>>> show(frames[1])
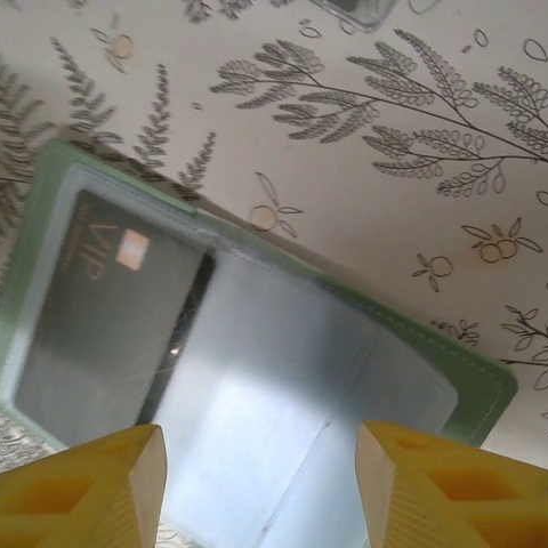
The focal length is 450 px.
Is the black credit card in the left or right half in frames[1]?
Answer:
left
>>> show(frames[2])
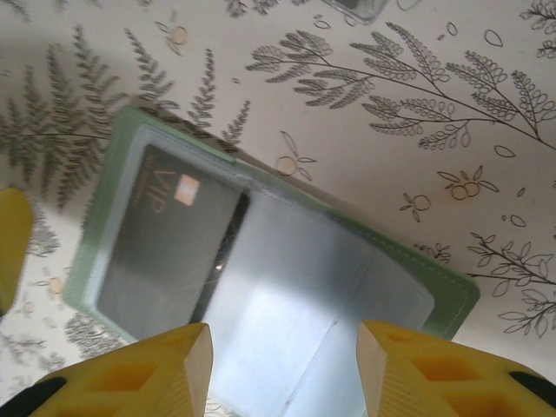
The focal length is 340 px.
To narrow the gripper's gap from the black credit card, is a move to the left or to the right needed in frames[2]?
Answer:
left
